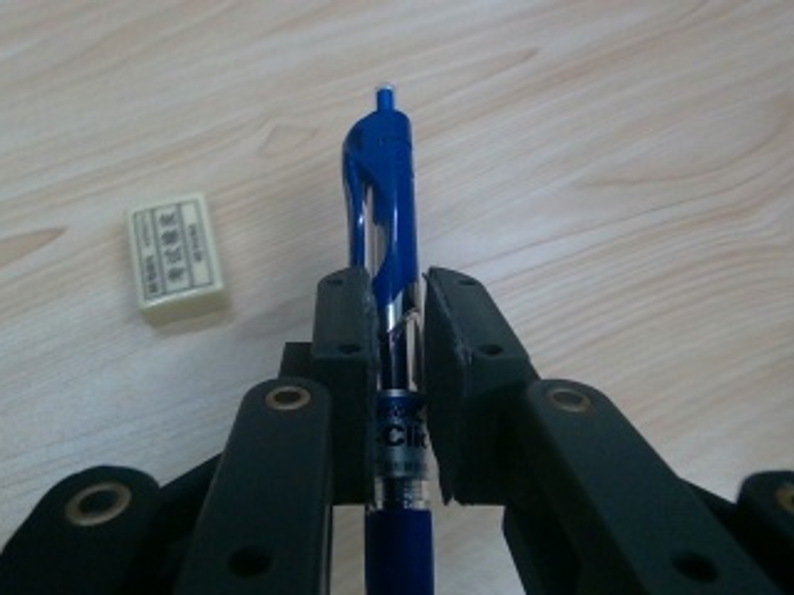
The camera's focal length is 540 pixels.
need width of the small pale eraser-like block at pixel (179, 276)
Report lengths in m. approximately 0.020 m
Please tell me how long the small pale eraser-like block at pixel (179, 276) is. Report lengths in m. approximately 0.033 m
